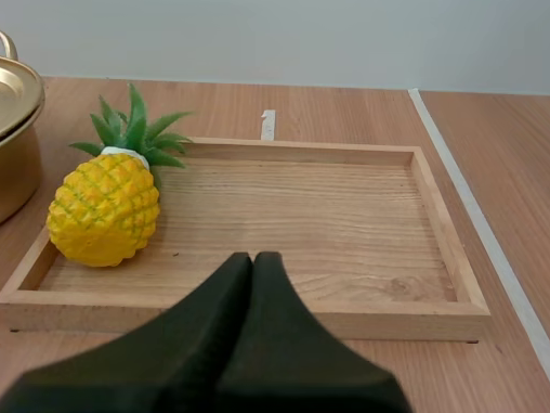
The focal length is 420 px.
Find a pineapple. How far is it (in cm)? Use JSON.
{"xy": [103, 209], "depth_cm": 22.0}
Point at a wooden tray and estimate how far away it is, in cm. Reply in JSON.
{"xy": [356, 218], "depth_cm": 29.8}
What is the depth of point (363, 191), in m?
0.322
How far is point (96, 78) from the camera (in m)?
0.468
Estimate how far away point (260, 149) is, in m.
0.339
